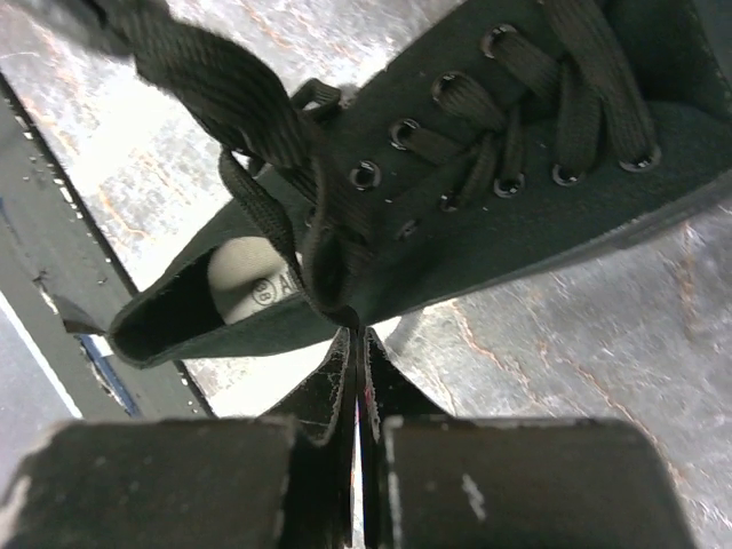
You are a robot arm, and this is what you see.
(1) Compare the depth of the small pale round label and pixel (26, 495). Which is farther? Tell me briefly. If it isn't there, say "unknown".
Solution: The small pale round label is more distant.
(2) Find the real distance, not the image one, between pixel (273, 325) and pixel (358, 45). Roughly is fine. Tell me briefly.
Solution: It's about 111 mm.
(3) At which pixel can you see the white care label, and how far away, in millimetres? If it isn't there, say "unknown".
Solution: unknown
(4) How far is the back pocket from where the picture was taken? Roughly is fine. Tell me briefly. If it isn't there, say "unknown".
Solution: unknown
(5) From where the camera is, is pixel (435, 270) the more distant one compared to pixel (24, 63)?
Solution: No.
